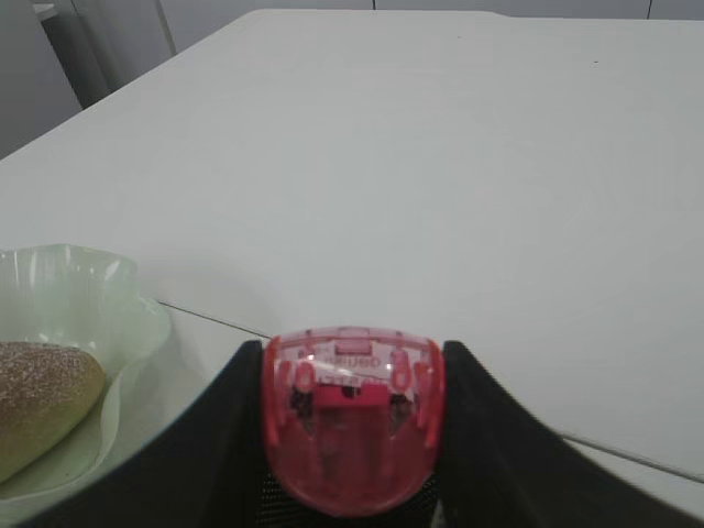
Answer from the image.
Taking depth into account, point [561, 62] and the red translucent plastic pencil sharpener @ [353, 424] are 23.0 inches apart.
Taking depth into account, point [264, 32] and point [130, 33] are 22.8 inches apart.
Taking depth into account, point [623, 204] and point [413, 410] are 13.6 inches apart.
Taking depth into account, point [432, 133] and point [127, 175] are 12.0 inches apart.
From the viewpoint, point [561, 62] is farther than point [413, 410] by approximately 19.2 inches.
